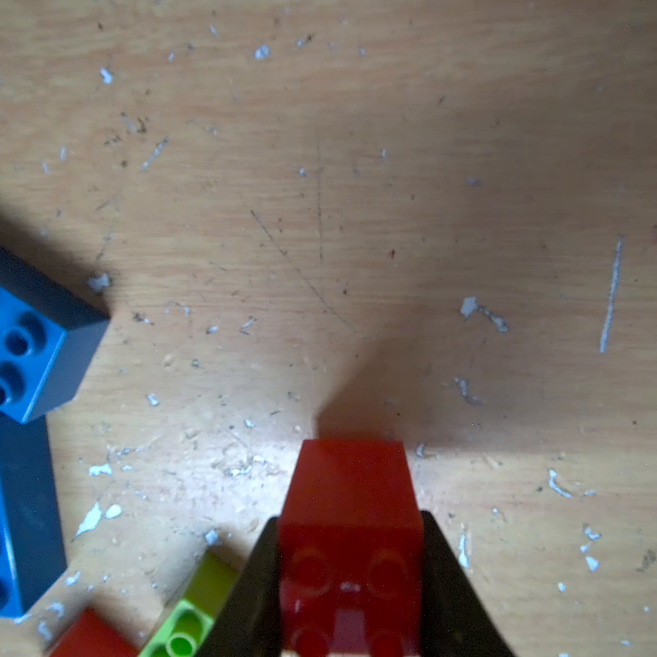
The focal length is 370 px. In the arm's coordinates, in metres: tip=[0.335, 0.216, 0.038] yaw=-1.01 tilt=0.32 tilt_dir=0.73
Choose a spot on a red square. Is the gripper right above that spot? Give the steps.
Red square: at (350, 521)
Going straight down, the gripper lands at: (338, 536)
Gap right in the image ~ 0.003 m
Gap up in the image ~ 0.016 m
Image right, in the arm's axes = (cos(yaw), sin(yaw)) = (cos(-1.01), sin(-1.01)) = (0.532, -0.847)
Image up, in the arm's axes = (-sin(yaw), cos(yaw)) = (0.847, 0.532)
Move = gap right * image right + gap up * image up = 0.003 * (0.532, -0.847) + 0.016 * (0.847, 0.532) = (0.015, 0.006) m
New position = tip + move = (0.335, 0.216) + (0.015, 0.006) = (0.350, 0.222) m
Length of the move = sqrt(0.015**2 + 0.006**2) = 0.016 m
Lined up (within 0.02 m)? 0.016 < 0.02, so yes
